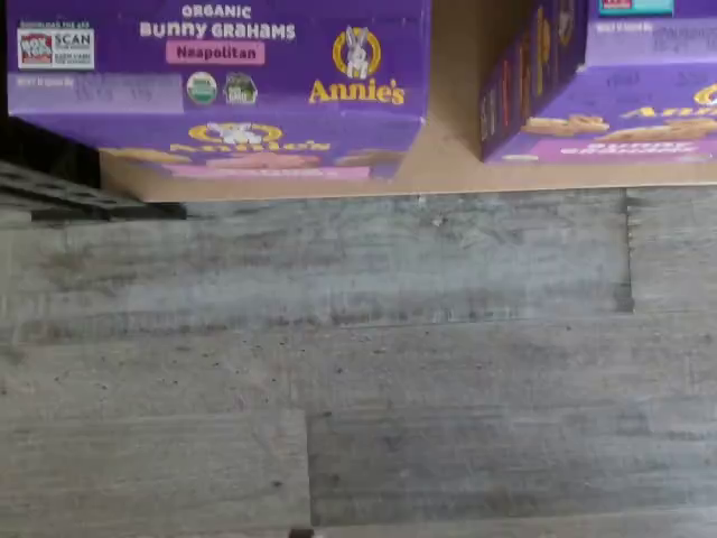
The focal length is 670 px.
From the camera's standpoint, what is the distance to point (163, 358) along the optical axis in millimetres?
494

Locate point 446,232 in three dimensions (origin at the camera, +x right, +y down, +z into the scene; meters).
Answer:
(0.057, -0.036, 0.493)

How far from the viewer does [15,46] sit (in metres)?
0.219

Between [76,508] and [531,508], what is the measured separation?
12.99 inches

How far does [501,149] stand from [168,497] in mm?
339

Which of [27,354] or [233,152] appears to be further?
[27,354]

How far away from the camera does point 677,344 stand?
0.491 metres

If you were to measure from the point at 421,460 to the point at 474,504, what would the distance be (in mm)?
50

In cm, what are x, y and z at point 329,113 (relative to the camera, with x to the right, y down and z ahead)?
(-1.3, -5.5, 22.4)

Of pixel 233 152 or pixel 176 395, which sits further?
pixel 176 395

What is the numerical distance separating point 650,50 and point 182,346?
376mm

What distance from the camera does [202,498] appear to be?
1.621ft

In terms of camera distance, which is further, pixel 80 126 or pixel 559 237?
pixel 559 237

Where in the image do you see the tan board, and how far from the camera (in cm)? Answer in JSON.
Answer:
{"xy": [448, 156], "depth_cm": 42.2}

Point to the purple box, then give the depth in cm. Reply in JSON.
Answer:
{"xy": [212, 67], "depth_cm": 21.9}

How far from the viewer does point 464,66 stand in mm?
419

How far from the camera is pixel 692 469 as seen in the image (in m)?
0.490

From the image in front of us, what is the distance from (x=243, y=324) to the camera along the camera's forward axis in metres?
0.494

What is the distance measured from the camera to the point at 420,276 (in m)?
0.493
